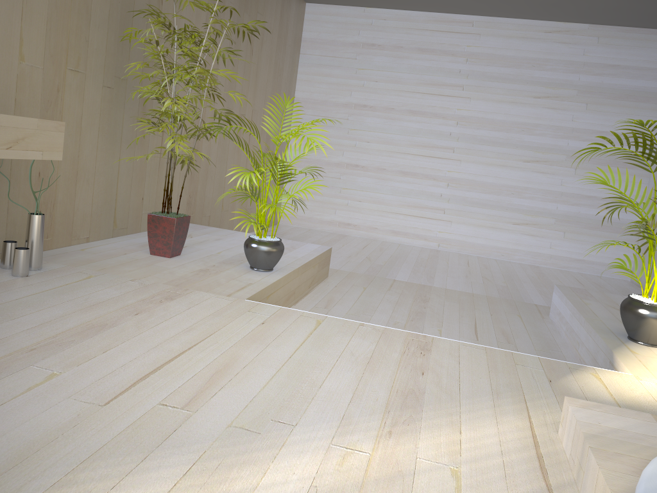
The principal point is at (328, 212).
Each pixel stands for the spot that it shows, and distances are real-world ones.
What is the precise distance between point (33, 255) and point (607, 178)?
3.14 metres

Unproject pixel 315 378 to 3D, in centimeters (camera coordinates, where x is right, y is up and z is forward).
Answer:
(-4, -59, 201)

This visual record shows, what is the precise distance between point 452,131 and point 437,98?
1.56 ft

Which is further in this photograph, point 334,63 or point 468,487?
point 334,63

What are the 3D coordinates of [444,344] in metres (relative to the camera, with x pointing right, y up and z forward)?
(0.53, -0.60, 2.59)

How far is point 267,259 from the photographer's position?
11.6 feet

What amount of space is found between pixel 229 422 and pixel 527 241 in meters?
6.28

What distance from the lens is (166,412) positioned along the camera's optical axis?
162cm

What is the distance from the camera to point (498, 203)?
727 centimetres

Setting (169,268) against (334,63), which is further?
(334,63)

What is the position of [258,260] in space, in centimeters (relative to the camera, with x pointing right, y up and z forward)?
(-44, -30, 353)

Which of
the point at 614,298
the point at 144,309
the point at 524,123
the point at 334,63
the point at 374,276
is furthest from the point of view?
the point at 334,63

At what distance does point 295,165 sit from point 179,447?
6.50 metres

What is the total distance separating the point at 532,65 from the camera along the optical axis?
7.07 m

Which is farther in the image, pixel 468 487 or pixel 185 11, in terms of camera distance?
pixel 185 11

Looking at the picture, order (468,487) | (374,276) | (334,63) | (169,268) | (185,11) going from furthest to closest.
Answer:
1. (334,63)
2. (374,276)
3. (185,11)
4. (169,268)
5. (468,487)

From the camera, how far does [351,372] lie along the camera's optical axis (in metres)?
2.10

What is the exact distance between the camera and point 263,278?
342cm

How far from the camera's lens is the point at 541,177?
23.4 ft

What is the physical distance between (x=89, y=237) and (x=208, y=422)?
2.56 m

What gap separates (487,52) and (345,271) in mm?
3681

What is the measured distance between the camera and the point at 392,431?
168 centimetres

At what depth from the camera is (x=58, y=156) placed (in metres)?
2.60
